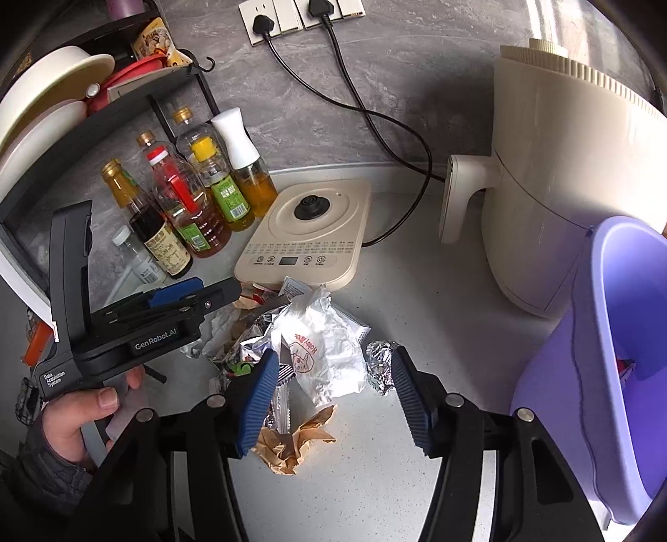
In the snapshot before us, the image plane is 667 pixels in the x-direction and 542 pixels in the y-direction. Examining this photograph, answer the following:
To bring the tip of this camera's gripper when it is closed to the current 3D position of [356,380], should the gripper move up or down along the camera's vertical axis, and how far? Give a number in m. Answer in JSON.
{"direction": "down", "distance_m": 0.041}

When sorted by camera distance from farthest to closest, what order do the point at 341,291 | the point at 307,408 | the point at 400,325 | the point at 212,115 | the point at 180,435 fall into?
the point at 212,115 → the point at 341,291 → the point at 400,325 → the point at 307,408 → the point at 180,435

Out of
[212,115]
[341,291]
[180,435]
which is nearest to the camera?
[180,435]

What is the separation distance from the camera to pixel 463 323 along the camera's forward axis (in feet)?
0.791

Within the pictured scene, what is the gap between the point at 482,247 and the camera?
29.1cm

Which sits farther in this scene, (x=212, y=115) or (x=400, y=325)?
(x=212, y=115)

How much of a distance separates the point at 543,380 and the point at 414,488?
0.136 metres

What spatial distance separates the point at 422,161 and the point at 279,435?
1.342 ft

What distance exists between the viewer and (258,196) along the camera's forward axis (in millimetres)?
417

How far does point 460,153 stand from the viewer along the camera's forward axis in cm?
31.7

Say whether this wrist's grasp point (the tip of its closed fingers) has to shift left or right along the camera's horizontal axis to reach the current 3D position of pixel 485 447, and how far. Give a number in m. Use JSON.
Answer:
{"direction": "right", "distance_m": 0.049}

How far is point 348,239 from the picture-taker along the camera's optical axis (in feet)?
1.032

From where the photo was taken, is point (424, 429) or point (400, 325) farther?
point (400, 325)

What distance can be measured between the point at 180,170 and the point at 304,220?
215 mm

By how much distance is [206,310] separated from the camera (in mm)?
160

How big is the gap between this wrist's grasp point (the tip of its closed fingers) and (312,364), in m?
0.093

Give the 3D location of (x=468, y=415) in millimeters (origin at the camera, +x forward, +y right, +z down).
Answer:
(65, 42, 41)

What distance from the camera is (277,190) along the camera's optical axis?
458 mm

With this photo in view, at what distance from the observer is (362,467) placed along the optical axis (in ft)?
0.597

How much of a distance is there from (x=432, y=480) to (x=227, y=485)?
0.197 meters

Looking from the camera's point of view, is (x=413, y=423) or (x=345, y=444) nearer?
(x=413, y=423)

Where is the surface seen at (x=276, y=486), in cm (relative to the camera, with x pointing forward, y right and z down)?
(18.2, -5.4, 18.8)

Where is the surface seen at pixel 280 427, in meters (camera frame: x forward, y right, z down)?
(0.198, -0.047, 0.125)

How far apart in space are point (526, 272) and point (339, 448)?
23.6cm

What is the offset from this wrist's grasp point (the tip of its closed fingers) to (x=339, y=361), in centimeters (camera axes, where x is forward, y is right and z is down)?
(7.6, 0.4, 2.6)

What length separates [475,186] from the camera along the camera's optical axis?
0.689 feet

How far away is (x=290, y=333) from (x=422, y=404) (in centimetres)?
15.3
